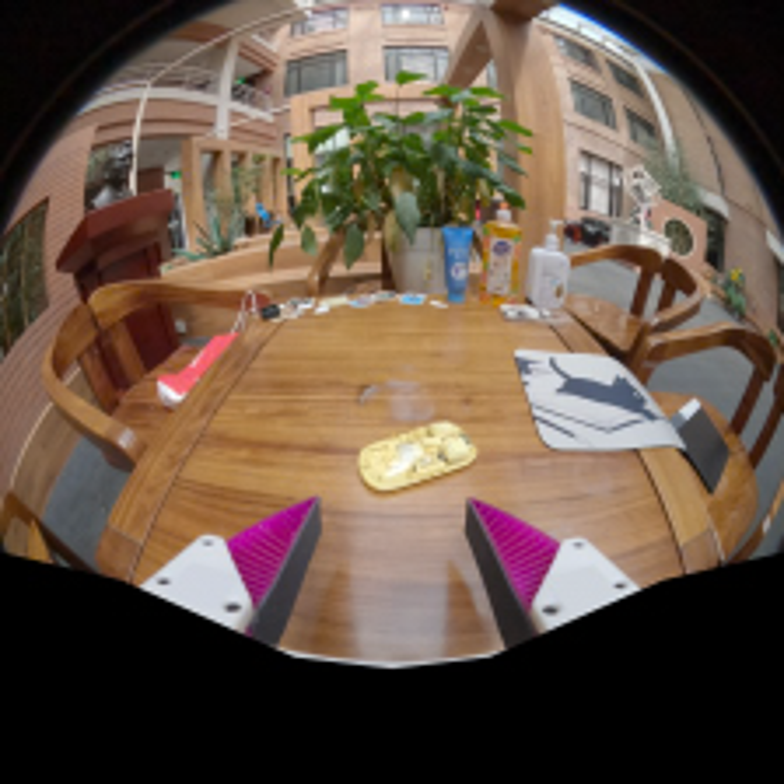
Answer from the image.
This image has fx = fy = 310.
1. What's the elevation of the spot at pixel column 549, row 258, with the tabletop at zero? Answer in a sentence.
The spot at pixel column 549, row 258 is 11.6 cm above the tabletop.
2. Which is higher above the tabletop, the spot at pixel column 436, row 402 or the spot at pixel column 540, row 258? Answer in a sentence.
Of the spot at pixel column 436, row 402 and the spot at pixel column 540, row 258, the spot at pixel column 540, row 258 is higher.
